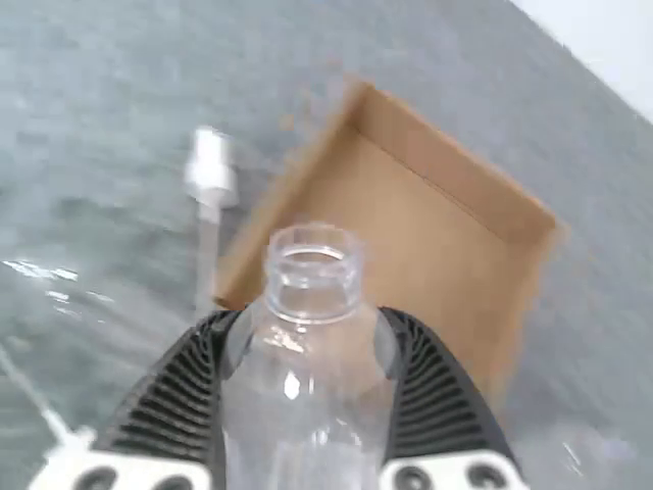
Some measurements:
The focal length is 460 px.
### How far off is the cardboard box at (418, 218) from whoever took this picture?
36.5 centimeters

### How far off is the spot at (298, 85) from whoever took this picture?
37.0 centimeters

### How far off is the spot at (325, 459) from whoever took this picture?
10.6 centimeters

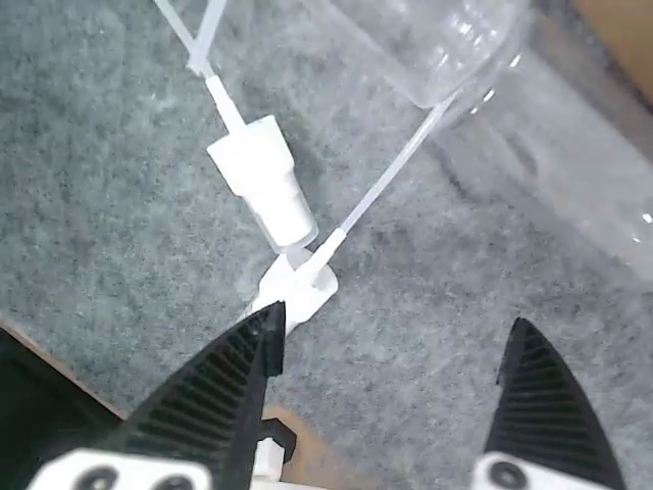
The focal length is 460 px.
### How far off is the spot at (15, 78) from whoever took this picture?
15.4 centimeters

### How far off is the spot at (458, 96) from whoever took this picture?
15.6 centimeters

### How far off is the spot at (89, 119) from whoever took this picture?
15.8 centimeters

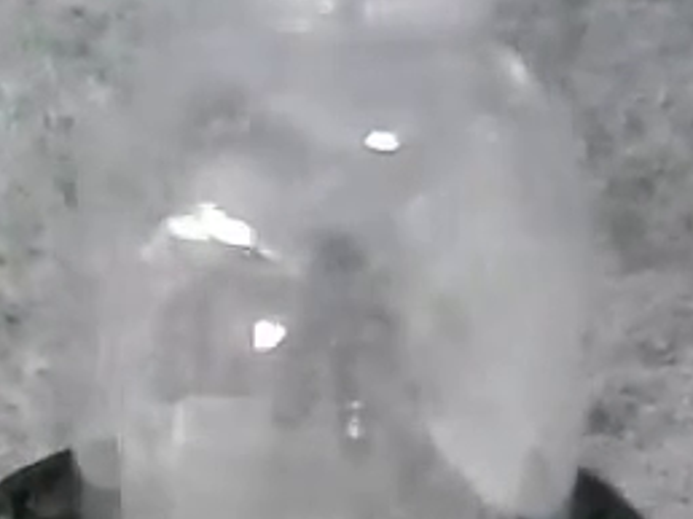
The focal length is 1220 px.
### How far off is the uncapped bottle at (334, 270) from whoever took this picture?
12.1 centimeters

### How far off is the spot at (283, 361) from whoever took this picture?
12.3 centimeters

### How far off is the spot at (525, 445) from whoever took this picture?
13.2 centimeters

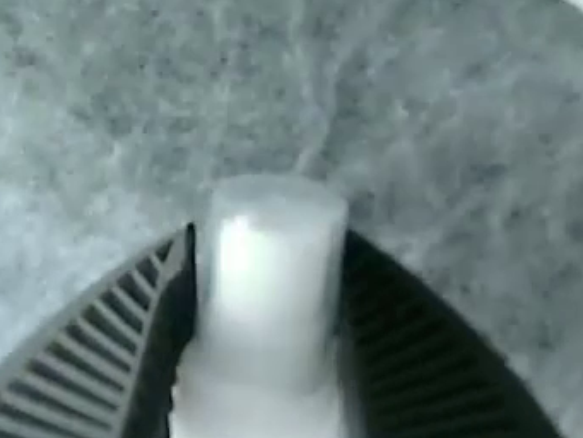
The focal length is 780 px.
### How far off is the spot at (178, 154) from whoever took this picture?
12.4 centimeters

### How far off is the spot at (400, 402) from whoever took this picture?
9.4 centimeters

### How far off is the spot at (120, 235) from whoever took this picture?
13.0 centimeters

